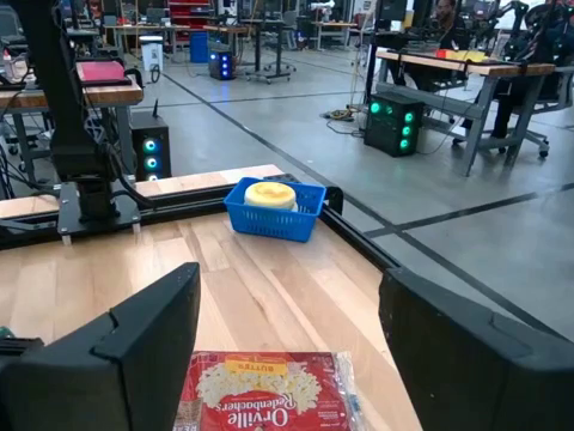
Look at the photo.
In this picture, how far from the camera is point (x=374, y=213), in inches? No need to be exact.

About 101 inches from the camera.

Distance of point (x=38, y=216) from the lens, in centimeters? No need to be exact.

Depth: 63 centimeters.

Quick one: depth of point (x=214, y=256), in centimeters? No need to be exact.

58 centimeters or so.

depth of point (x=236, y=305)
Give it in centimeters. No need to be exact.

Depth: 49 centimeters.

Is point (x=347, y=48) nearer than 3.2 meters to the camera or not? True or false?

false

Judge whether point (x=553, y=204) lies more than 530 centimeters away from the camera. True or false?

false

